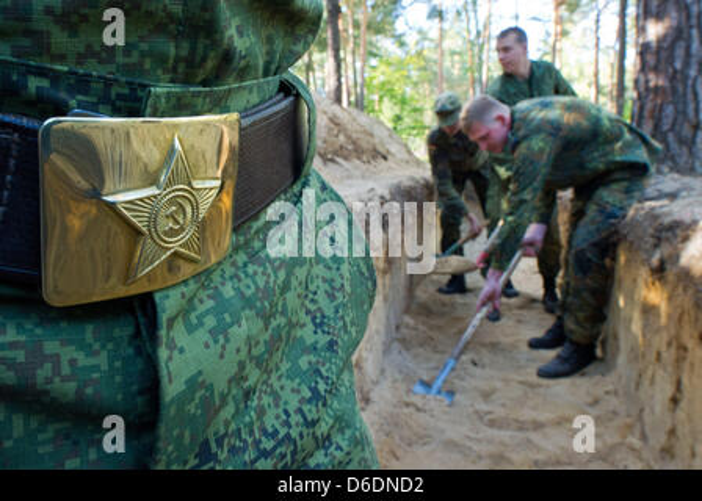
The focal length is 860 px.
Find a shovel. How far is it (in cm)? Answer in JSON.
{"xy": [463, 342], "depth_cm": 435.6}
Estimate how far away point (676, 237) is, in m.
3.471
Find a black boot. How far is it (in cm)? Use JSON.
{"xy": [569, 360], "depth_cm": 429.0}
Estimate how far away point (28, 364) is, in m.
1.761
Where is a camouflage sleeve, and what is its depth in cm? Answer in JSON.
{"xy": [524, 194], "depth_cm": 412.9}
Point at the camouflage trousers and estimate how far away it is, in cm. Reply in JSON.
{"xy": [594, 254], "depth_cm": 418.6}
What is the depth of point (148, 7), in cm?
179.2
